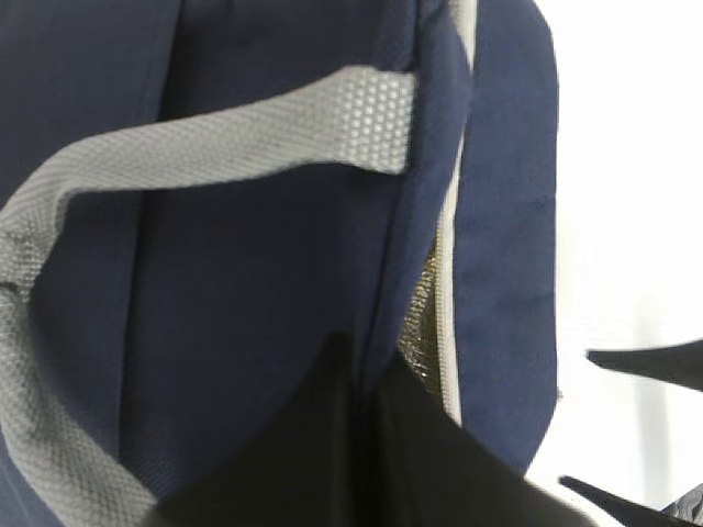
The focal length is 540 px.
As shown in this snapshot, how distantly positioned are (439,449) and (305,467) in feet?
0.06

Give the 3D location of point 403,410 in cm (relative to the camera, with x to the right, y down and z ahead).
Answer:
(0.8, 2.6, 8.5)

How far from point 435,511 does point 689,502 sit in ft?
2.12

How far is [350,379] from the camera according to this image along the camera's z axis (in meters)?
0.10

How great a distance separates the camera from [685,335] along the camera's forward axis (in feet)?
1.74

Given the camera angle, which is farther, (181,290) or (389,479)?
(181,290)

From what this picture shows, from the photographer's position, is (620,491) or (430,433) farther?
(620,491)

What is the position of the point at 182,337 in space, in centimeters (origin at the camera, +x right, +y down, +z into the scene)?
(-4.1, 2.2, 13.1)

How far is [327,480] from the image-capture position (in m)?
0.06

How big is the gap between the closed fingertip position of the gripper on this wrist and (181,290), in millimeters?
49

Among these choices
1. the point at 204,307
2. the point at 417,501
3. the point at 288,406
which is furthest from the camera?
the point at 204,307

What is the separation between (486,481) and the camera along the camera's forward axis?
0.07 m

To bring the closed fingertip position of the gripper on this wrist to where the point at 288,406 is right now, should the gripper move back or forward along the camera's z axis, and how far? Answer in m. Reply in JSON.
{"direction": "back", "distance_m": 0.035}

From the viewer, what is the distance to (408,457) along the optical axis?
0.07m

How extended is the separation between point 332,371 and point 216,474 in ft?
0.11

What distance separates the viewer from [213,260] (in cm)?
12.8

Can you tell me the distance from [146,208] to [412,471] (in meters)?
0.09

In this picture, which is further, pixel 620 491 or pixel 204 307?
pixel 620 491

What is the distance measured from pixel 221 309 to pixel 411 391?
57 mm

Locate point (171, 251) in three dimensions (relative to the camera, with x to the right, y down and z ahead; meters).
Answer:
(-0.043, 0.002, 0.130)

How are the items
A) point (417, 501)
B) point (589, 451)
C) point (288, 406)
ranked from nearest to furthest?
point (417, 501), point (288, 406), point (589, 451)

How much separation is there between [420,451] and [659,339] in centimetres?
52.0

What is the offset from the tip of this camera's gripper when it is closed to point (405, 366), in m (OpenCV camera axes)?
(0.008, -0.009, -0.020)

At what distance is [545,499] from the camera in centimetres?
6.1

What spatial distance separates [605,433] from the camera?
1.571ft

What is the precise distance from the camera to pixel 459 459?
7.1 centimetres

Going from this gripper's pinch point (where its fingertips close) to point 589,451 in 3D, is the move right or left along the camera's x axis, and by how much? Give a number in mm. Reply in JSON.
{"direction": "right", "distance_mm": 202}
